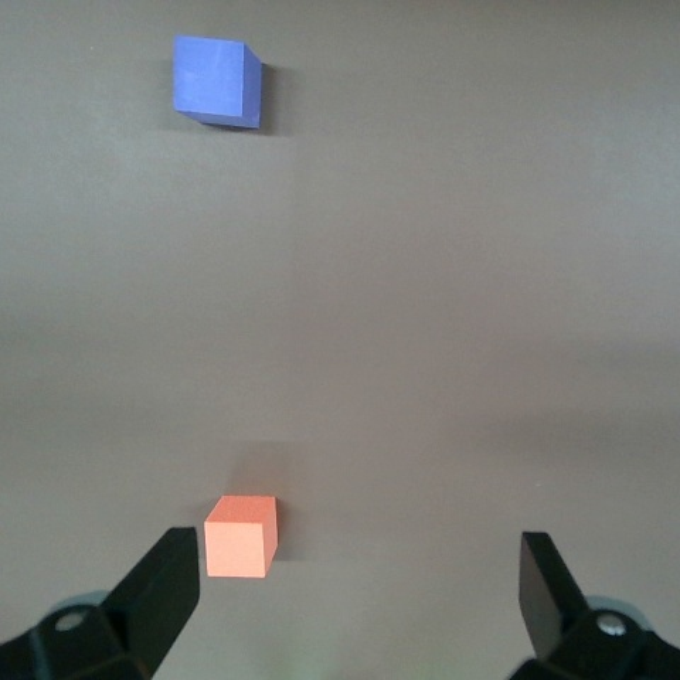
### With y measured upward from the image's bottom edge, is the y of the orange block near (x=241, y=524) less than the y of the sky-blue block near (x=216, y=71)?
yes

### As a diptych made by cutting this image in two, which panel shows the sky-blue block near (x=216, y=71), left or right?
left

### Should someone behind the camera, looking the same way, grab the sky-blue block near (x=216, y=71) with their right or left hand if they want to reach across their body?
right

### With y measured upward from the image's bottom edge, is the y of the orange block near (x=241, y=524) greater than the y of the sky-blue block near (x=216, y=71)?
no

